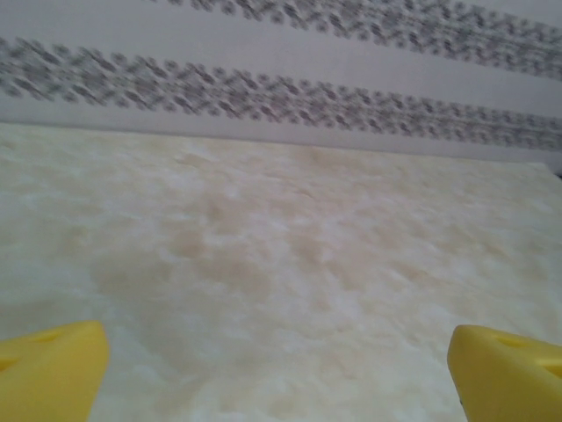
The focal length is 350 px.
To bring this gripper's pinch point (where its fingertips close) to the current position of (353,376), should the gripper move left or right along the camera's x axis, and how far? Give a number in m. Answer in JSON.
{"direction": "right", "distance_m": 0.068}

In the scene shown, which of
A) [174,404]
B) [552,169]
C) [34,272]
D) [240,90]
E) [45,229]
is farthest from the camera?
[552,169]

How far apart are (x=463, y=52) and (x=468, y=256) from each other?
294mm

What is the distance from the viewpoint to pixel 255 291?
34.0cm

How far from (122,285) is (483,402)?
297 millimetres

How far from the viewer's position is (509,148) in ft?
2.185

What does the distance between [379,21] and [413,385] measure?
42.0 cm

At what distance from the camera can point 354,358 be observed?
0.315m

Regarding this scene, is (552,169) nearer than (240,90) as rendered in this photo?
No

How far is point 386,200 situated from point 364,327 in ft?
0.723

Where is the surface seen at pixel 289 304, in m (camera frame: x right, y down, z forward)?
(0.014, 0.088, 0.338)

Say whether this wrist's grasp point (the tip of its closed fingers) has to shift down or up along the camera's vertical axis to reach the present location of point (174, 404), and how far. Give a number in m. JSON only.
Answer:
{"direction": "down", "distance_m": 0.107}

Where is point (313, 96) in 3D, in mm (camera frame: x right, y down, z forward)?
(53, -166, 489)

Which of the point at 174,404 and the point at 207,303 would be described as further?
the point at 207,303

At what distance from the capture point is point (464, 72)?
1.712 ft

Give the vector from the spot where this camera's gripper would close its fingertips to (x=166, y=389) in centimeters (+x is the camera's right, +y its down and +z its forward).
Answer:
(-8.3, 9.9, 16.6)

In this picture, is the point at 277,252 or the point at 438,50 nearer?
the point at 277,252

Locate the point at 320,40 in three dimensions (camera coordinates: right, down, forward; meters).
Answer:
(0.058, -0.220, 0.437)

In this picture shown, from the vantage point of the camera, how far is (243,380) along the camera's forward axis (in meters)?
0.278

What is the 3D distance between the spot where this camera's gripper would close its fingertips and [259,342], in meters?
0.225

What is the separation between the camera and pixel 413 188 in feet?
1.770

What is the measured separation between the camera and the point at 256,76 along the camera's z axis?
45.0 centimetres

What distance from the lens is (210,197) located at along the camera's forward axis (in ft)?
1.368

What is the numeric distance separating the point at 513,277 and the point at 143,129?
0.527m

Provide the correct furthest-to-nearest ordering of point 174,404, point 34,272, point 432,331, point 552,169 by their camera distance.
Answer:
point 552,169 → point 432,331 → point 34,272 → point 174,404

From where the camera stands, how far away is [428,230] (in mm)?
473

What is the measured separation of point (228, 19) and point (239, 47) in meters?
0.033
